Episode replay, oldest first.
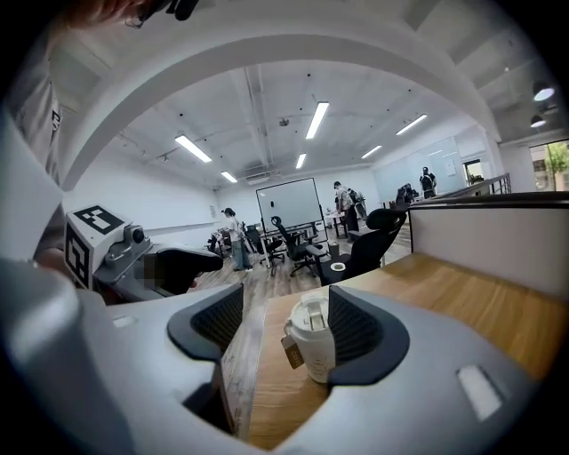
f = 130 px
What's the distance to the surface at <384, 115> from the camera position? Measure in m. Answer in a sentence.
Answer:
I'd estimate 3.09 metres.
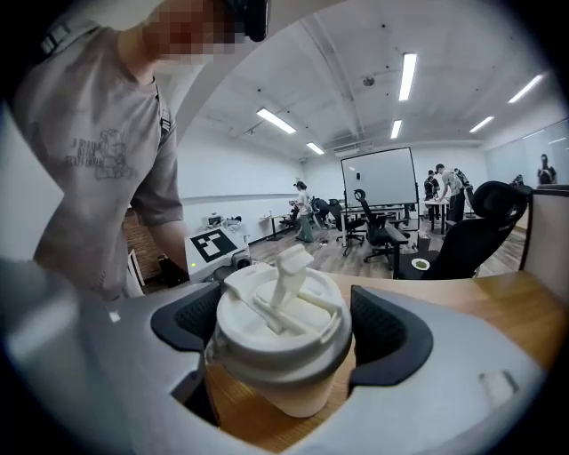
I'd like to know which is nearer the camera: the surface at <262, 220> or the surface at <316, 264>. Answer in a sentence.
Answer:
The surface at <316, 264> is closer to the camera.
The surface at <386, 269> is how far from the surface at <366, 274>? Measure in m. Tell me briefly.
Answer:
About 0.33 metres, straight-line.
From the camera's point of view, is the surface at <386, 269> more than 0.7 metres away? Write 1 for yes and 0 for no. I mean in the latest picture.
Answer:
1
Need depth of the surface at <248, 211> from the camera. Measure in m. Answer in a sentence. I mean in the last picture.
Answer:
Its depth is about 3.86 metres.
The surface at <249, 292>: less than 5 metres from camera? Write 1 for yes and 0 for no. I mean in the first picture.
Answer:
1
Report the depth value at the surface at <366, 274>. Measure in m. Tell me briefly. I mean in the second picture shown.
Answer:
Somewhere near 1.59 metres.
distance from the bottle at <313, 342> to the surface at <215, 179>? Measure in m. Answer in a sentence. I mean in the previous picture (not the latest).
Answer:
It comes to 6.29 metres.
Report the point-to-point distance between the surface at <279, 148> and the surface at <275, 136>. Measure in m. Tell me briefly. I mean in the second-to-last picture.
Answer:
0.77 metres
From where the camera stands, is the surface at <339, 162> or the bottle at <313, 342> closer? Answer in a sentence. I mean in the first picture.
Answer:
That would be the bottle at <313, 342>.
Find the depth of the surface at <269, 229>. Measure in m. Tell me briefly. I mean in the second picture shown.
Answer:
Roughly 4.62 metres.
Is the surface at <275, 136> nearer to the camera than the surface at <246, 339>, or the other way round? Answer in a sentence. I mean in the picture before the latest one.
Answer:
The surface at <246, 339> is nearer.
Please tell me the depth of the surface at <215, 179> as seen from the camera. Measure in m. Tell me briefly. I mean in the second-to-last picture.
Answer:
5.27 metres.
